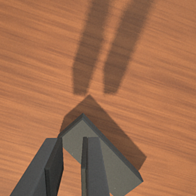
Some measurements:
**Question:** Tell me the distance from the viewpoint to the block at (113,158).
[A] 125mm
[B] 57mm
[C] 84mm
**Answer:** A

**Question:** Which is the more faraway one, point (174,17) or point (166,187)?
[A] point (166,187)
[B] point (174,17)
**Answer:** A

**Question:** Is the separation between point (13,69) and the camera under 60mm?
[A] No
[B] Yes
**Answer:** A

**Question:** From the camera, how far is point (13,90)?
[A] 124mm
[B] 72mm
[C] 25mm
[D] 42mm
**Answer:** A

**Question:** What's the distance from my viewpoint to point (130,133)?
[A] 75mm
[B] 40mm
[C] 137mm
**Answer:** C

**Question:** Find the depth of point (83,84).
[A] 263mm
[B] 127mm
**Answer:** B

